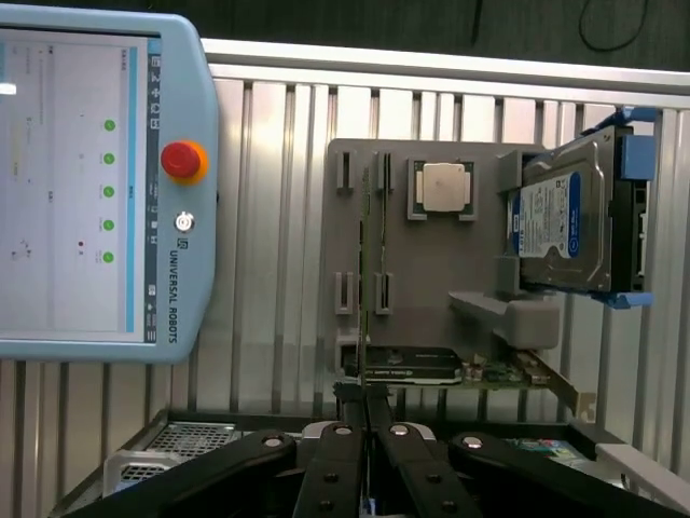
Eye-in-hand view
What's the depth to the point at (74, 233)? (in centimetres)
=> 36.2
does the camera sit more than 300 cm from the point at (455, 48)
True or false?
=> false
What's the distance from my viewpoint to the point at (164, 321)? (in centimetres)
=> 36.4
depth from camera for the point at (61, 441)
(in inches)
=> 15.6
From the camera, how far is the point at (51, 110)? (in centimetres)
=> 35.4
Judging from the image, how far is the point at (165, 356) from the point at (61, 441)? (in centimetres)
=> 14.5
